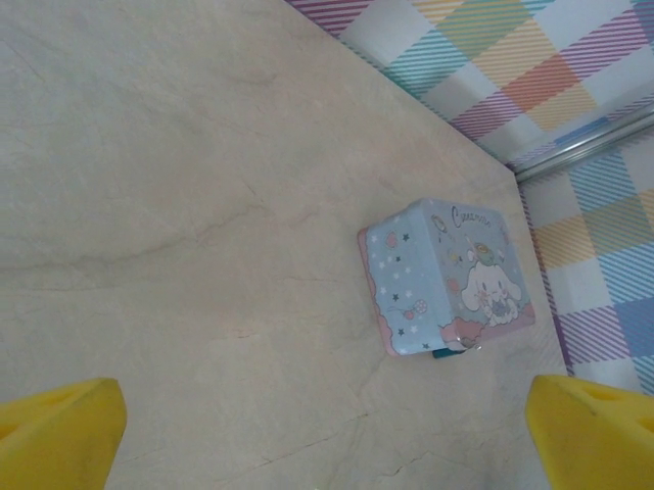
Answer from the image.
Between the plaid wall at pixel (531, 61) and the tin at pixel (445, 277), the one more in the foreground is the tin.
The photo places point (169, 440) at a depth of 21.8 cm.
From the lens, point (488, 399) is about 45.0 cm away.
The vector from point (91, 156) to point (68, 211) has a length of 3.9 cm.
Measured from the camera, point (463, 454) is 38.7 cm away.
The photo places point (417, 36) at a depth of 51.8 cm.
